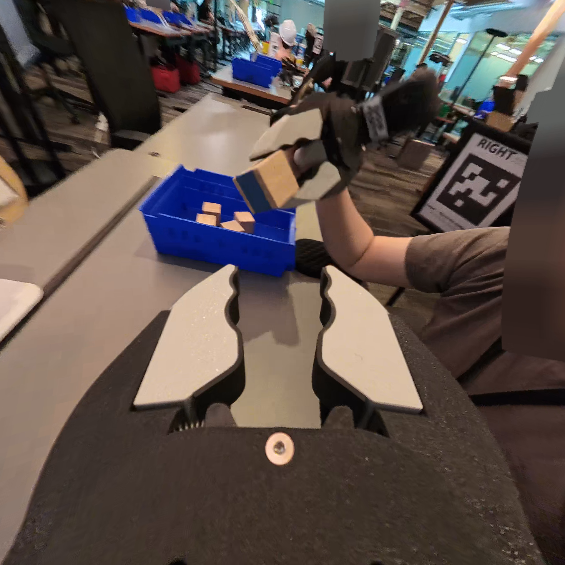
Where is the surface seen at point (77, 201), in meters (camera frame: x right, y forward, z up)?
(-0.462, 0.535, 0.184)

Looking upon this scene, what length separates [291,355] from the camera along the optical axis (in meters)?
0.40

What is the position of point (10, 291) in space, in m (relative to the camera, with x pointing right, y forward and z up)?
(-0.410, 0.358, -0.014)

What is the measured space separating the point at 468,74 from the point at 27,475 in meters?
7.23

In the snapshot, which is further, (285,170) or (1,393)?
(1,393)

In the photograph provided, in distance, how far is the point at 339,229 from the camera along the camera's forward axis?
45.8cm

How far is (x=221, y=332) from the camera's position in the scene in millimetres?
82

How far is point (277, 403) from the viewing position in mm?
342

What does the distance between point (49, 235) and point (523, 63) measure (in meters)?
7.20

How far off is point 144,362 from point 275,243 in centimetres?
38.3

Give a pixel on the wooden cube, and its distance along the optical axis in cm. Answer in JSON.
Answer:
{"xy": [275, 180], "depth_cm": 21.1}

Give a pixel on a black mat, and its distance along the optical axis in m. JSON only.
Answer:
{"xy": [312, 257], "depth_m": 0.565}

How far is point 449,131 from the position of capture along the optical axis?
4.04 metres

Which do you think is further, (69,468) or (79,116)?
(79,116)

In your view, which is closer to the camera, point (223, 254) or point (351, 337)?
point (351, 337)

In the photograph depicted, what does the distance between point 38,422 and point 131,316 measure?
0.515 ft

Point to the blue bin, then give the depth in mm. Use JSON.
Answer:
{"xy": [220, 244], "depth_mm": 454}

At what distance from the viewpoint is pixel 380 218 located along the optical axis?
247.0cm

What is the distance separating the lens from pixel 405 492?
1.72 inches

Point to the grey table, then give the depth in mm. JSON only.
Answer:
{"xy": [91, 305], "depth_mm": 377}

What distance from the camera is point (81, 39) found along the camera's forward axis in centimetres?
92.7
